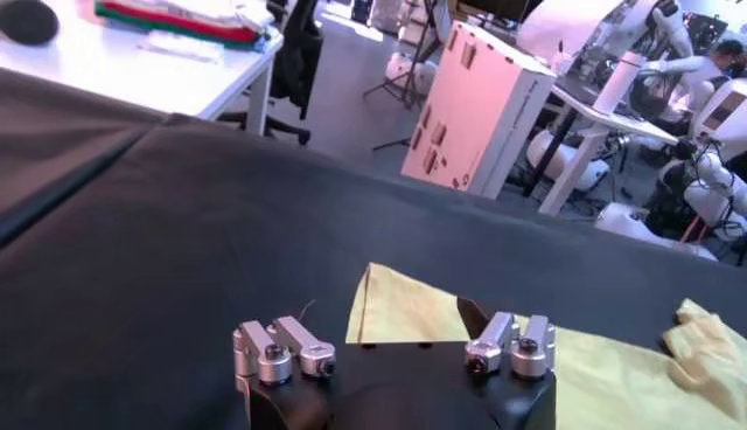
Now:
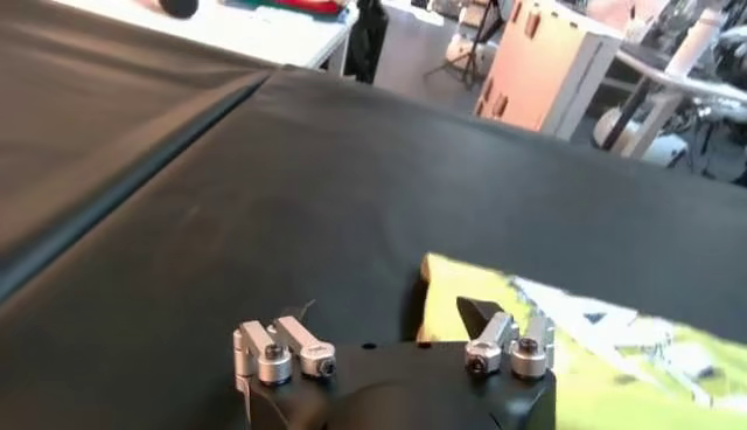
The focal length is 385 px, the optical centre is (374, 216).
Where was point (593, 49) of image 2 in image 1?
[528, 86]
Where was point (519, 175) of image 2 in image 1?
[460, 266]
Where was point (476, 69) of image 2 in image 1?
[415, 89]
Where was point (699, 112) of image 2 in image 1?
[620, 140]
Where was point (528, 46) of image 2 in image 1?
[464, 76]
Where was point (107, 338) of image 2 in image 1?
out of view
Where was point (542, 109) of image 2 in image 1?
[479, 145]
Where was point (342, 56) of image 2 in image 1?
[266, 83]
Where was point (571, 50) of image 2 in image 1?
[507, 86]
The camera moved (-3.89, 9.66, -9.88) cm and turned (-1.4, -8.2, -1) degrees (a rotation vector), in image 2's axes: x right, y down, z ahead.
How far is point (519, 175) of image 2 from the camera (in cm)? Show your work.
Same point in image 1: (460, 266)
Lens distortion: small
Without the rotation = (460, 266) rotated by (1.4, 8.2, 1) degrees = (519, 260)
Disparity in y = 260 − 175 = 85 px
Pixels from centre = 260 − 216 = 44 px
Depth = (focal length × move down − pixels from centre × move ahead) ÷ disparity = (385 × 9.66 − 44 × (-9.88)) ÷ 85 = (3719.1 − (-434.72)) ÷ 85 = 4153.82 ÷ 85 = 48.9 cm
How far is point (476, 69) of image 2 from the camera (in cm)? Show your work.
Same point in image 1: (415, 89)
Lens distortion: small
Without the rotation = (415, 89) rotated by (1.4, 8.2, 1) degrees = (475, 76)
Disparity in y = 76 − 69 = 7 px, too small to triangulate
Depth ≈ 344.3 cm
